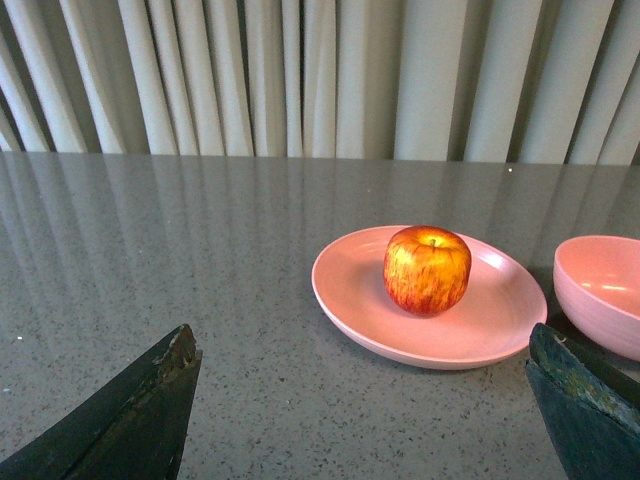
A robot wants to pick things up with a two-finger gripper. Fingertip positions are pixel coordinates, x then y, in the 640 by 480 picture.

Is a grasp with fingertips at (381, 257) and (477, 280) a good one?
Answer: Yes

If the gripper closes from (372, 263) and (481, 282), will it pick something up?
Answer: Yes

